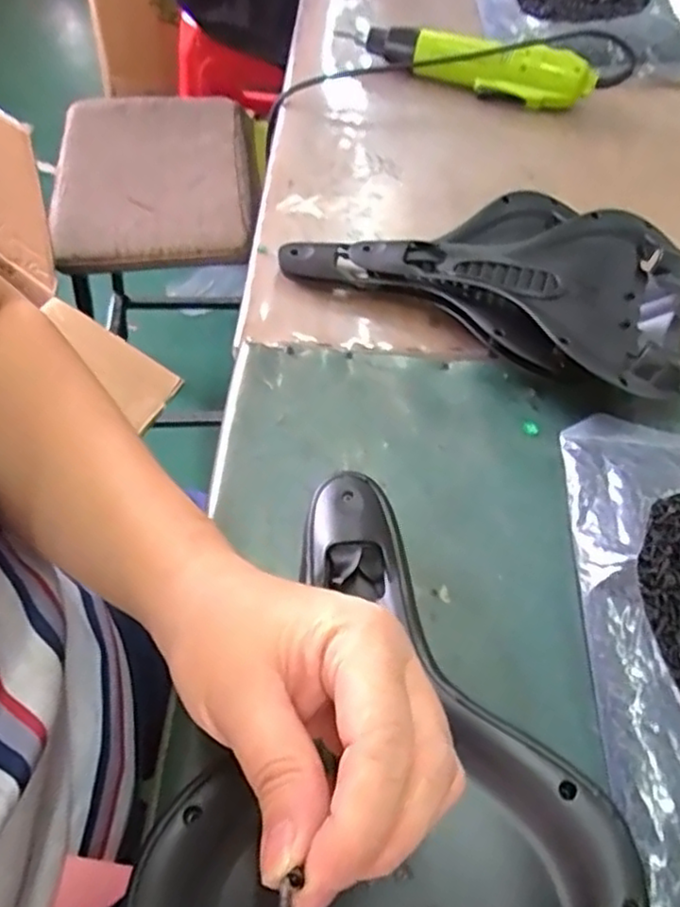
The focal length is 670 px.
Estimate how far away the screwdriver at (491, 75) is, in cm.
66.4
